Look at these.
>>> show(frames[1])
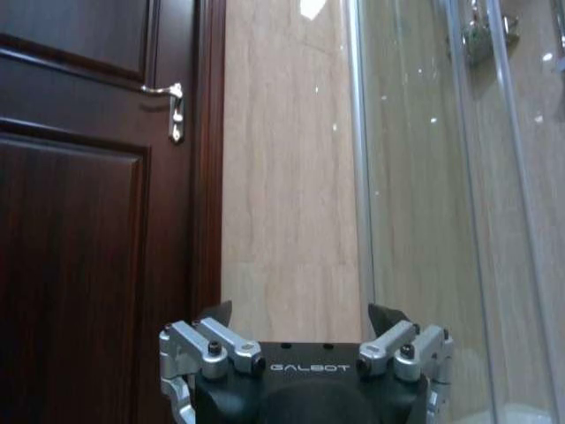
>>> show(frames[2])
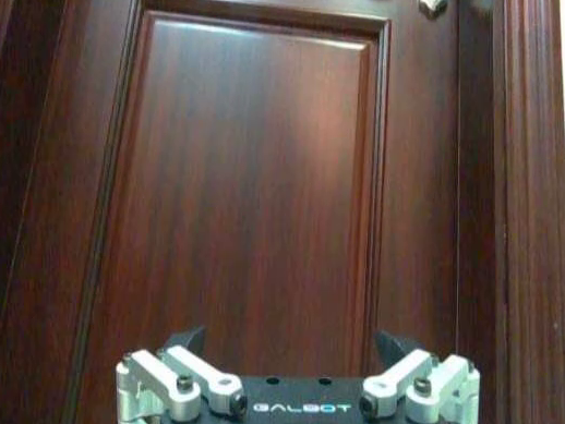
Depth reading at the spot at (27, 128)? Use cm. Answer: 54.8cm
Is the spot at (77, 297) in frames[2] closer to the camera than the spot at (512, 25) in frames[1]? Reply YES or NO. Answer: YES
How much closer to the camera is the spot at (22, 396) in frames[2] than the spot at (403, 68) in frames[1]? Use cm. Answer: 45.3cm
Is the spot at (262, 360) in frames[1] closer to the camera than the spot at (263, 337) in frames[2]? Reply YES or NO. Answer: YES
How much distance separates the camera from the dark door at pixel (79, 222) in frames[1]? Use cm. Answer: 76.2cm
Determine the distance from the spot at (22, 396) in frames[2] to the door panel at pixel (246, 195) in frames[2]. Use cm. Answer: 40.1cm
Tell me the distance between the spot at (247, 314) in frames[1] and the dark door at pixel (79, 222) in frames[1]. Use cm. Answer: 49.1cm
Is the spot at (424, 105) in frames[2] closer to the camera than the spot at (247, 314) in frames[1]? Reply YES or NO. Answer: YES
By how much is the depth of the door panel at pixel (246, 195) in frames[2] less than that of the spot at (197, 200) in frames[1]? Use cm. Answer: 23.7cm
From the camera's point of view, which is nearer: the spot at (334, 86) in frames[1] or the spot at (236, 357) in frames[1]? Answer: the spot at (236, 357) in frames[1]
